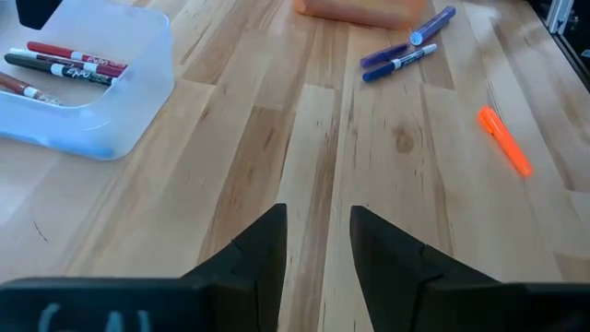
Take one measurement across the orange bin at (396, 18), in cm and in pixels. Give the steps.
True size ~ 15.1 cm
Opposite edges: (309, 14), (419, 14)
Apparent size = 419 - 309 = 110 px
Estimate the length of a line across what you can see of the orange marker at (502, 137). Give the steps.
True size ~ 8.4 cm
Opposite edges: (481, 109), (530, 175)
Apparent size = sqrt((530 - 481)**2 + (175 - 109)**2) = 82 px
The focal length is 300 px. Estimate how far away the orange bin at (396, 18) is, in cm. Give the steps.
Depth = focal length * true size / apparent size = 300 * 15.1 / 110 = 41.2 cm
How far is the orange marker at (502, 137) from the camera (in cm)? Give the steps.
Depth = focal length * true size / apparent size = 300 * 8.4 / 82 = 30.7 cm
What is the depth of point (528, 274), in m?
0.23
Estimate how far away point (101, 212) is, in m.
0.22
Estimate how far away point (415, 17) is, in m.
0.41
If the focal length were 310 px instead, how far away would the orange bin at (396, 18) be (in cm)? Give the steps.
Depth = focal length * true size / apparent size = 310 * 15.1 / 110 = 42.6 cm
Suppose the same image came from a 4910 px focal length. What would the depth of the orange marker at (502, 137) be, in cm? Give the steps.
Depth = focal length * true size / apparent size = 4910 * 8.4 / 82 = 503.0 cm
